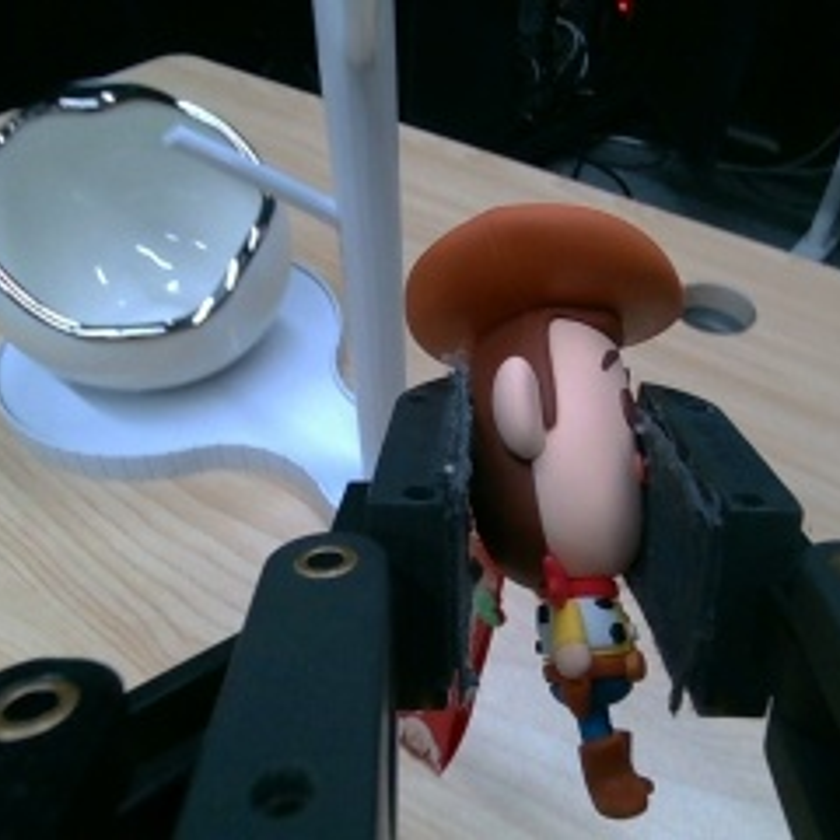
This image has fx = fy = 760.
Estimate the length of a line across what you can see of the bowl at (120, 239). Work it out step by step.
True span ≈ 12.9 cm
Edges: (52, 95), (195, 380)
Apparent span = √((195 - 52)² + (380 - 95)²) = 319 px
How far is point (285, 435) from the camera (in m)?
0.338
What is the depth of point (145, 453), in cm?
32.8
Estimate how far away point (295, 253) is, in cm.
46.7
